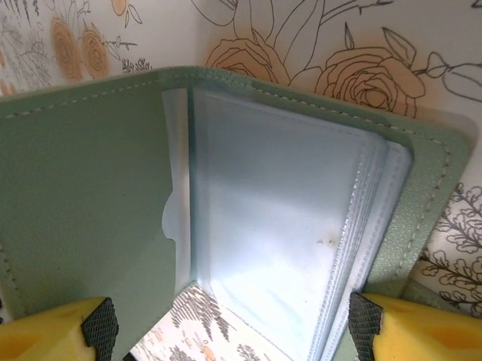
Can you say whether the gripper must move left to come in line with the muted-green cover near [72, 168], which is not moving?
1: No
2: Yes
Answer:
2: Yes
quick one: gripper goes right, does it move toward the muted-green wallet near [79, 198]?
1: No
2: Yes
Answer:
1: No
